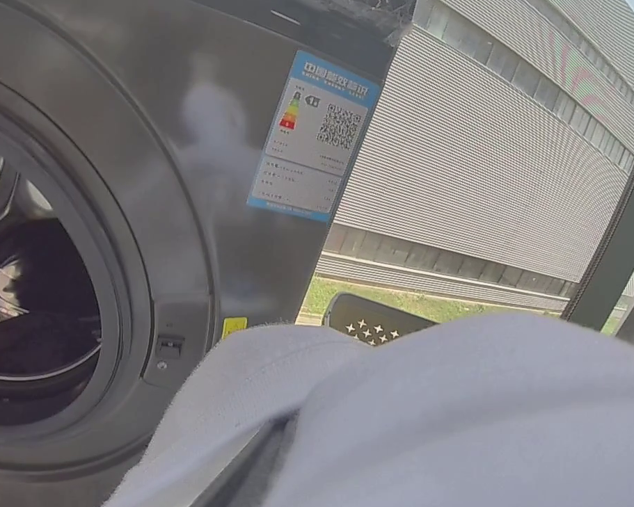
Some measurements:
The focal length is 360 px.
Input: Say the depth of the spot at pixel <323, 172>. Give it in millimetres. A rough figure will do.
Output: 256 millimeters.
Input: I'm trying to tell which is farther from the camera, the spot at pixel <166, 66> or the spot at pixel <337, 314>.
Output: The spot at pixel <337, 314>.
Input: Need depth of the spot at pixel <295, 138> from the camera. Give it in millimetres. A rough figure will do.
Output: 238 millimeters.
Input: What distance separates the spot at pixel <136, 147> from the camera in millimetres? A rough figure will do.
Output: 210 millimeters.
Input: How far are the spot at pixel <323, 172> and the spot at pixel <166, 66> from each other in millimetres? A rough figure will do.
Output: 127 millimeters.
